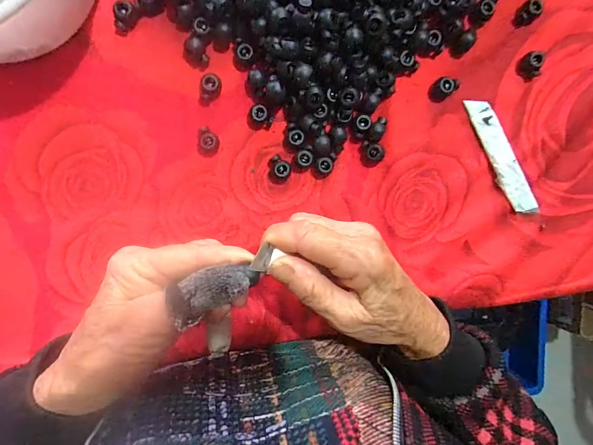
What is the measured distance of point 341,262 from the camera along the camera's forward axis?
19.6 centimetres

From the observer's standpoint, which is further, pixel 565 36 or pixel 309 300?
pixel 565 36

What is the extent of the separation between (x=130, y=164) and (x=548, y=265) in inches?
14.05

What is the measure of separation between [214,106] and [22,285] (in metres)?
0.20

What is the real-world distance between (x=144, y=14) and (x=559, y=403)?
1227mm

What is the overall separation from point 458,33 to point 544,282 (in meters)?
0.22

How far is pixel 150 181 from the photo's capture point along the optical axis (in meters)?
0.27

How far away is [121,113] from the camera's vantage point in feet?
0.85

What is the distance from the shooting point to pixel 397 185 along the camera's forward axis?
277 mm

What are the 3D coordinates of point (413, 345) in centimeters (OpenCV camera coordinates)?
(7.6, 8.0, 22.2)

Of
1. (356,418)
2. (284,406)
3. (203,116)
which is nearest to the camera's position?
(356,418)

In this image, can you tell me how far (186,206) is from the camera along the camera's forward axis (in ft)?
0.88

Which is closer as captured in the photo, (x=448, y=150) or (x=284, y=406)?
(x=284, y=406)

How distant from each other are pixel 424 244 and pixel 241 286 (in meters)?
0.16

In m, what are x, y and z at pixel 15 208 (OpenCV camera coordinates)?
(-0.210, -0.011, 0.256)

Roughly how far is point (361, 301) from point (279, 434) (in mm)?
91

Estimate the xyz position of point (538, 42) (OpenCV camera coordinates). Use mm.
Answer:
(195, -145, 276)

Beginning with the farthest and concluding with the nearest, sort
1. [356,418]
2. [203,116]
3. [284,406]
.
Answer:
1. [203,116]
2. [284,406]
3. [356,418]

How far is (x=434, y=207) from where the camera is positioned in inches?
10.94

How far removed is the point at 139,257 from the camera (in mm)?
199

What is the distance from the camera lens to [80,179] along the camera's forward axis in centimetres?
26.0

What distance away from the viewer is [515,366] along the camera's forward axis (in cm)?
60.1

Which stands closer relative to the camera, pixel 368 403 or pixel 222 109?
pixel 368 403
